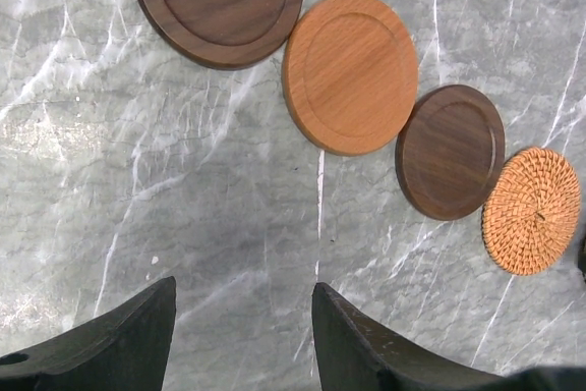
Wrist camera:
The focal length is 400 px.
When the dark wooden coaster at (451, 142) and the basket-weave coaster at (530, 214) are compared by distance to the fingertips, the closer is the dark wooden coaster.
